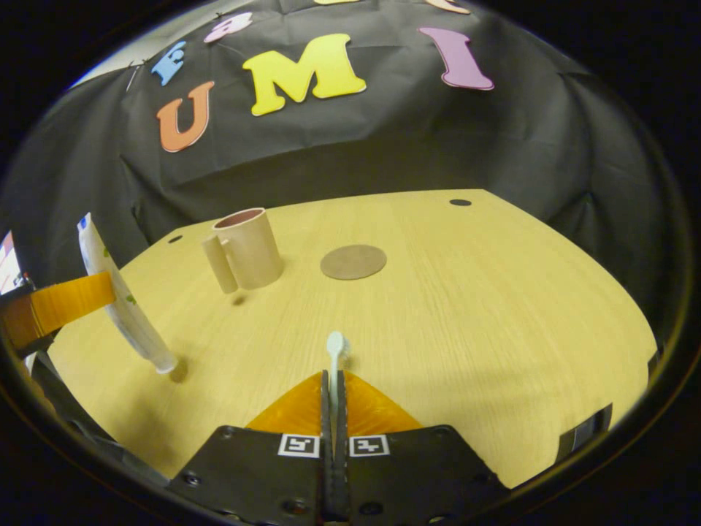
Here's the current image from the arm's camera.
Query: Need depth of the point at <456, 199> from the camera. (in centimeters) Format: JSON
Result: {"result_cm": 54}
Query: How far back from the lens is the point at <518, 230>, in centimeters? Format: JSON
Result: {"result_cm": 35}
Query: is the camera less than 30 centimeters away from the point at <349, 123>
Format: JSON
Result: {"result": false}
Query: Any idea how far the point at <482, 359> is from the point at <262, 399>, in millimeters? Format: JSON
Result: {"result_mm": 180}
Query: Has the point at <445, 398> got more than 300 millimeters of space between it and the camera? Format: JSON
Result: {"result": false}
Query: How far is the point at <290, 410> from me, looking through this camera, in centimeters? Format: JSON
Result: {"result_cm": 9}
